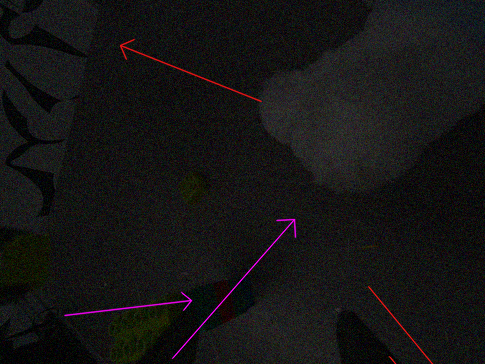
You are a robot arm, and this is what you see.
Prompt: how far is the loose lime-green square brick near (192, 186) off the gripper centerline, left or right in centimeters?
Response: 11.4 left

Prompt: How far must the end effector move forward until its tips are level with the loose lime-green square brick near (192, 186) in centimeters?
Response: 22.0

